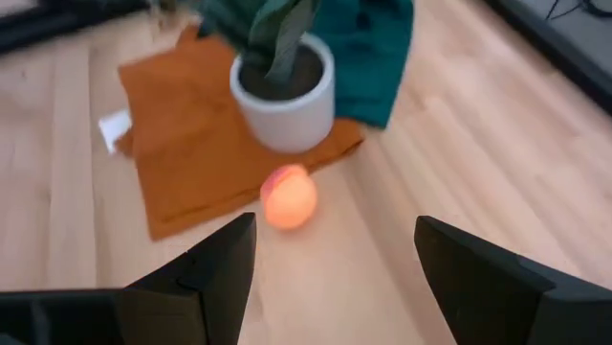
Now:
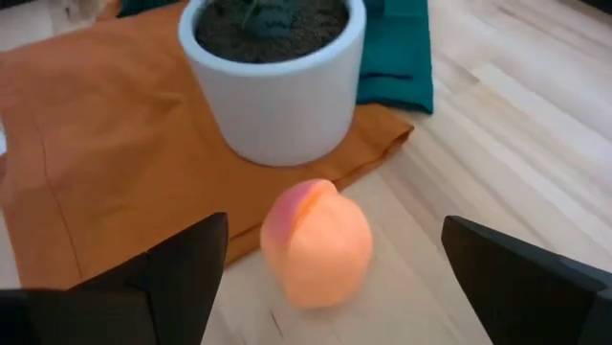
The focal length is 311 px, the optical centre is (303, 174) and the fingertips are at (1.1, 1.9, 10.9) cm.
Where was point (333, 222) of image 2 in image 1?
[293, 188]
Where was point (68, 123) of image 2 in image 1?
[165, 113]
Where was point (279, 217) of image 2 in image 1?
[269, 183]
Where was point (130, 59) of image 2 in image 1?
[201, 74]
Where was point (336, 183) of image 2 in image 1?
[310, 167]
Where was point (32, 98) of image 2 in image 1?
[146, 96]
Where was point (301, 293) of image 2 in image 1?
[273, 220]
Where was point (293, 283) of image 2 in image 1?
[270, 215]
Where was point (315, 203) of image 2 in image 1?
[287, 179]
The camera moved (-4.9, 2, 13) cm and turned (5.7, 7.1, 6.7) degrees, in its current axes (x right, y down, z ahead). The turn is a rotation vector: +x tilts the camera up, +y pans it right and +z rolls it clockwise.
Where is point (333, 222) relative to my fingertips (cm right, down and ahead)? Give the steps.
Same point in image 1: (293, 188)
Lens distortion: small
Corrected for the turn = (293, 188) rotated by (-5.7, -7.1, -6.7) degrees = (257, 223)
Parallax in x = 257 − 333 = -76 px
Pixels from centre = 257 − 303 = -46 px
Depth = (focal length × move right − pixels from centre × move ahead) / parallax = (311 × (-4.9) − (-46) × 13) / (-76) = (-1523.9 − (-598)) / (-76) = -925.9 / (-76) = 12.2 cm
Right of the camera = (x − centre x) × depth / focal length = (333 − 303) × 12.2 / 311 = 1.2 cm
Down from the camera = (y − centre y) × depth / focal length = (222 − 174) × 12.2 / 311 = 1.9 cm
From the fingertips = (right, down, depth) − fingertips = (1.2, 1.9, 12.2) − (1.1, 1.9, 10.9) = (0.1, 0.0, 1.3) cm
Between the fingers? maybe
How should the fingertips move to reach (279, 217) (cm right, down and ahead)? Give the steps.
Same point in image 1: (269, 183)
Lens distortion: small
Corrected for the turn = (269, 183) rotated by (-5.7, -7.1, -6.7) degrees = (232, 221)
Parallax in x = 232 − 279 = -47 px
Pixels from centre = 232 − 303 = -71 px
Depth = (focal length × move right − pixels from centre × move ahead) / parallax = (311 × (-4.9) − (-71) × 13) / (-47) = (-1523.9 − (-923)) / (-47) = -600.9 / (-47) = 12.8 cm
Right of the camera = (x − centre x) × depth / focal length = (279 − 303) × 12.8 / 311 = -1.0 cm
Down from the camera = (y − centre y) × depth / focal length = (217 − 174) × 12.8 / 311 = 1.8 cm
From the fingertips = (right, down, depth) − fingertips = (-1.0, 1.8, 12.8) − (1.1, 1.9, 10.9) = (-2.1, -0.1, 1.9) cm
Between the fingers? no
